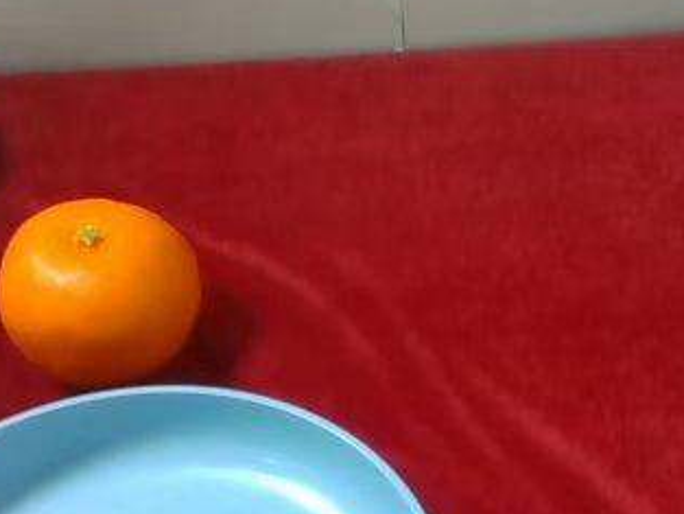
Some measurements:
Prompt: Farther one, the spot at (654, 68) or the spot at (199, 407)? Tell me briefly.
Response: The spot at (654, 68) is the more distant one.

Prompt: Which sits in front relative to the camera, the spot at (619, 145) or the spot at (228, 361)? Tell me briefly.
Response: the spot at (228, 361)

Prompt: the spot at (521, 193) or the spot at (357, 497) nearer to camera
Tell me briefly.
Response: The spot at (357, 497).

